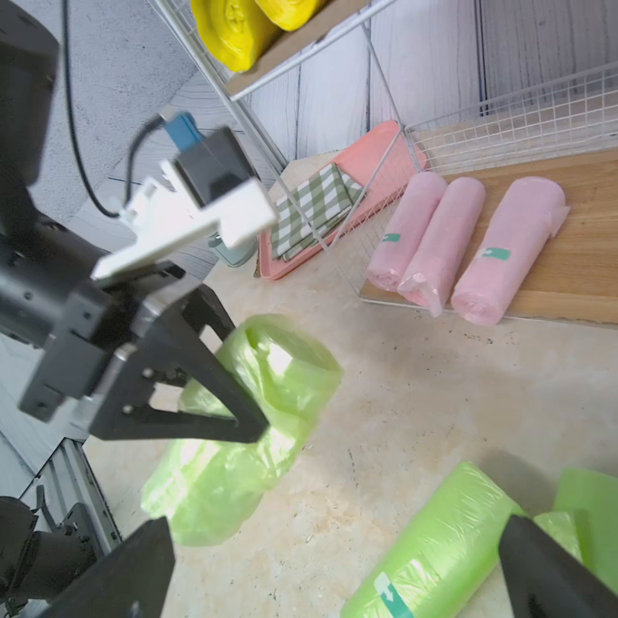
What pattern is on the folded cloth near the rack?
Green and white checks

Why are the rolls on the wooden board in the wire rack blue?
The rolls on the wooden board are pink, not blue.

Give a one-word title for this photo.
Sorting

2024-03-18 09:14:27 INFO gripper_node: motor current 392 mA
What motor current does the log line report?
392 mA

Q: in the end effector's frame, how should the end effector translate to align with the small teal label at x=497, y=254? Round it.
5 in to the right and 0 in up, roughly.

From the tips of the fingers, how far forward along the approach axis is the small teal label at x=497, y=254? Round it.
Roughly 9 in.

